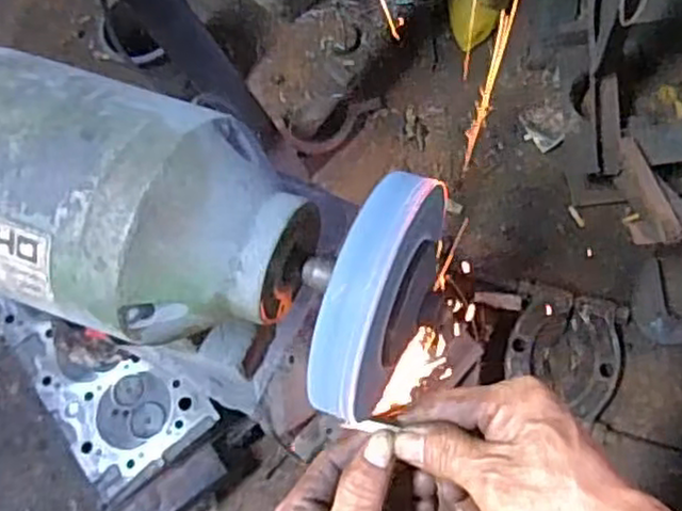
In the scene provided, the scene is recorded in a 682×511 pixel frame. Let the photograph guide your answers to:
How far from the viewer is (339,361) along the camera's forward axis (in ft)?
1.11

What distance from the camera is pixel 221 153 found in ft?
1.27

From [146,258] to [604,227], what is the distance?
1.07m

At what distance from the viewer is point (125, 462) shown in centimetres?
120.1

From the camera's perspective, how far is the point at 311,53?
148.4 cm

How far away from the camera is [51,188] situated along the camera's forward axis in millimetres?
373

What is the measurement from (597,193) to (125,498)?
89.9 cm

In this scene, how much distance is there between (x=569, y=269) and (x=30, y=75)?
1034 mm

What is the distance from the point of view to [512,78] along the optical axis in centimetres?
139.9

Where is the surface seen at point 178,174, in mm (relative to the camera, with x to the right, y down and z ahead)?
(-75, -41, 367)

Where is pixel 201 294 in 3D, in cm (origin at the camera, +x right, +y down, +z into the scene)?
(-6.5, 1.7, 38.3)

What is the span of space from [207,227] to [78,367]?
96.9 centimetres

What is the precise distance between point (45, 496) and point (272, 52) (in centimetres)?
89.0

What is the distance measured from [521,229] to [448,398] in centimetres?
98.2

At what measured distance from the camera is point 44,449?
1422mm

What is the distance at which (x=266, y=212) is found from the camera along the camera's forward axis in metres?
0.38

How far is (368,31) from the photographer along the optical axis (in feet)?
4.78

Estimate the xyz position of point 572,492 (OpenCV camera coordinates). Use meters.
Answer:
(0.106, 0.106, 0.334)
